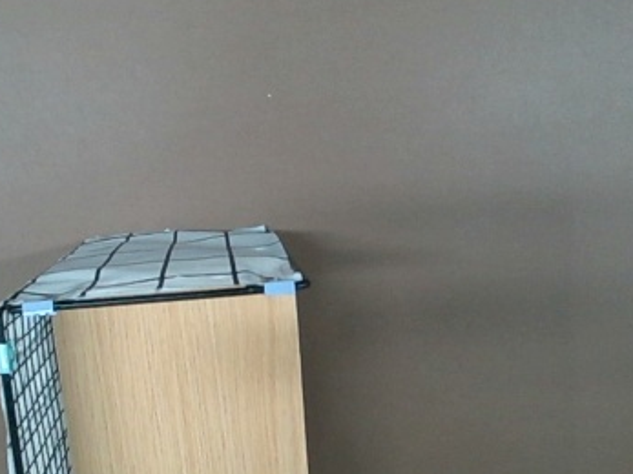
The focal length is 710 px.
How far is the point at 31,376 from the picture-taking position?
0.347m

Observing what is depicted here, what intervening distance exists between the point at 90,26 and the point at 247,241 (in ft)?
0.656

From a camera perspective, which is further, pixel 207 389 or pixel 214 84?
pixel 214 84

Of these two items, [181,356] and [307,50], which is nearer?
[181,356]

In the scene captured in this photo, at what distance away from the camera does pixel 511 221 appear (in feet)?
1.888

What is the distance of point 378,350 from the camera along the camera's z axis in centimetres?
57.5

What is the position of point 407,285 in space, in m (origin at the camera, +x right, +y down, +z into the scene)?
(0.071, 0.039, 0.571)

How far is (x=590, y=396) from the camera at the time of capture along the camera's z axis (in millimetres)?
602

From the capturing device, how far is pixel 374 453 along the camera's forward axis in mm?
585

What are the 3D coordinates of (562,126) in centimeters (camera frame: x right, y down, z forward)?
(18.8, -8.5, 57.3)

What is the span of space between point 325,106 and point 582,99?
19.9 centimetres

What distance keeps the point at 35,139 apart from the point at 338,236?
244mm

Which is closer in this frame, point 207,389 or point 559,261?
point 207,389

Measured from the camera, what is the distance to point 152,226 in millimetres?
546

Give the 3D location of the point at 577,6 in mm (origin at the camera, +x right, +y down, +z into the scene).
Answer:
(195, -174, 565)

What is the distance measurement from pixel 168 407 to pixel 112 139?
0.234 m

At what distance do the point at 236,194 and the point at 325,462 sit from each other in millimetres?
233

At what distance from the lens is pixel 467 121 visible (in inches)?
22.15

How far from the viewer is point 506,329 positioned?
0.585 m

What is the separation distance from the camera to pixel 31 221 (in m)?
0.528

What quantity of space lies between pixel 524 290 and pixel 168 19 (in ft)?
1.144
